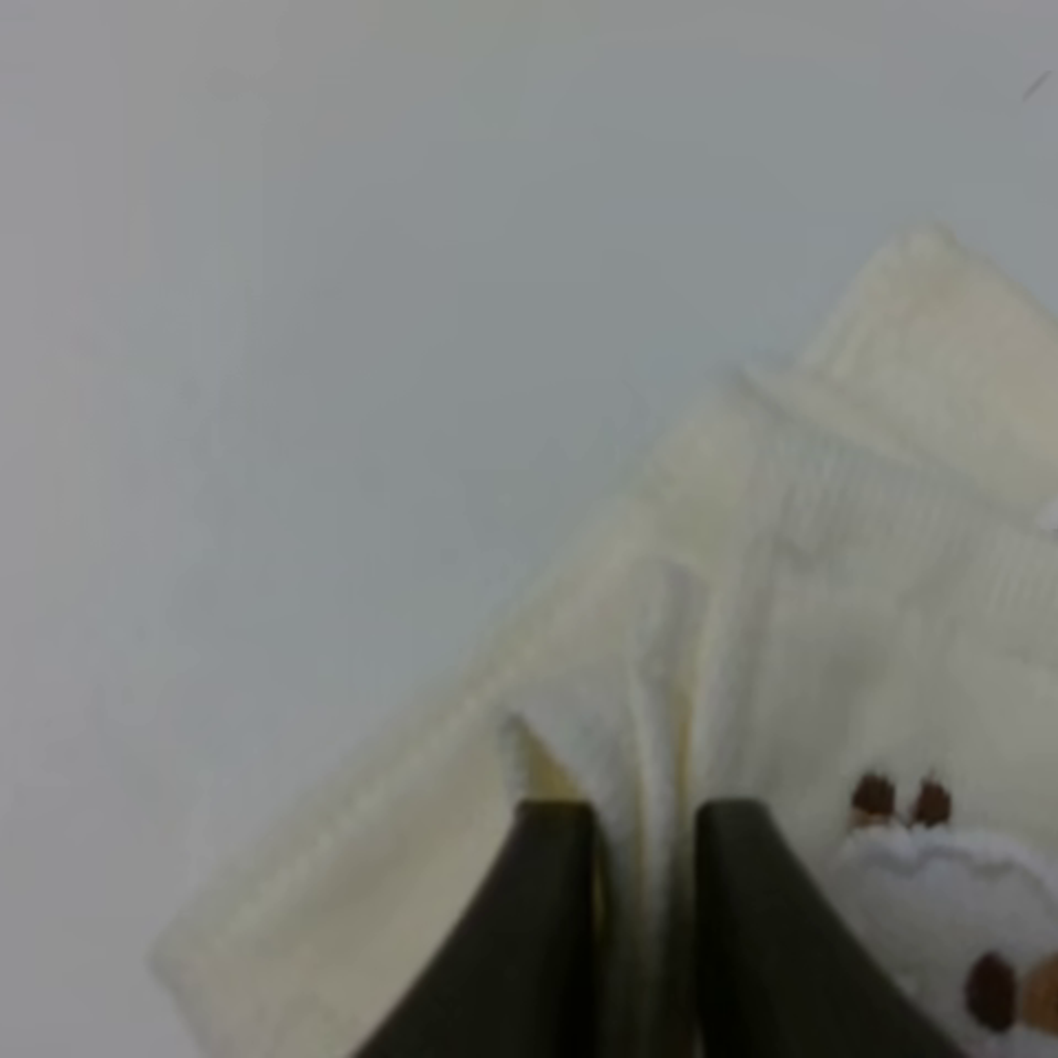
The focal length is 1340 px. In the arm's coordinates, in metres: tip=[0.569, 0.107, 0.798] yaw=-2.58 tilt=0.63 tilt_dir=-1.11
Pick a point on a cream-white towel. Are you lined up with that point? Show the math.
Cream-white towel: at (843, 664)
Spot straight below the gripper: (629, 866)
Offset right in the picture ≈ 0.032 m
Offset up in the picture ≈ 0.024 m
Picture right, in the arm's axes = (cos(yaw), sin(yaw)) = (cos(-2.58), sin(-2.58)) = (-0.846, -0.533)
Picture up, in the arm's axes = (-sin(yaw), cos(yaw)) = (0.533, -0.846)
Move = offset right × picture right + offset up × picture up = 0.032 × (-0.846, -0.533) + 0.024 × (0.533, -0.846) = (-0.014, -0.037) m
Target = tip + move = (0.569, 0.107) + (-0.014, -0.037) = (0.555, 0.070) m
Length of the move = √((-0.014)² + (-0.037)²) = 0.040 m
Lined up (within 0.02 m)? 0.040 ≥ 0.02, so no
